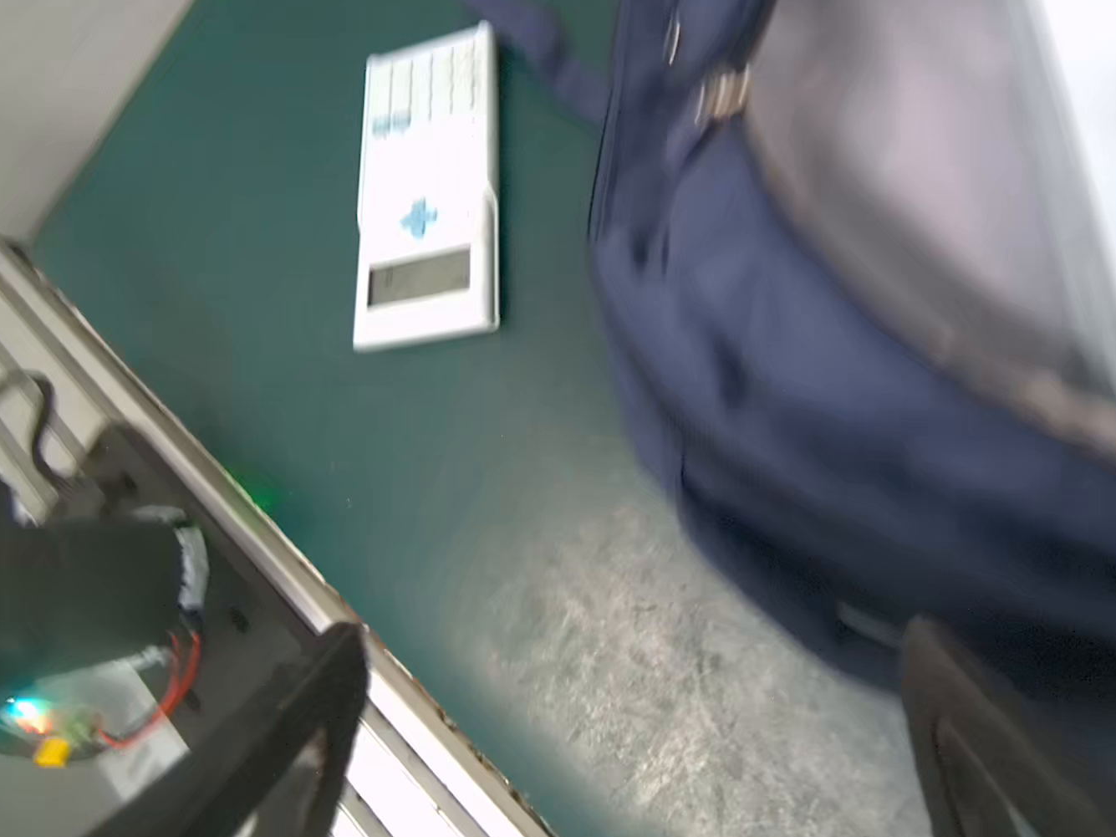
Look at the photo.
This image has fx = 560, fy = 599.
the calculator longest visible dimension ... 16.9 cm.
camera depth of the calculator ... 30.6 cm.
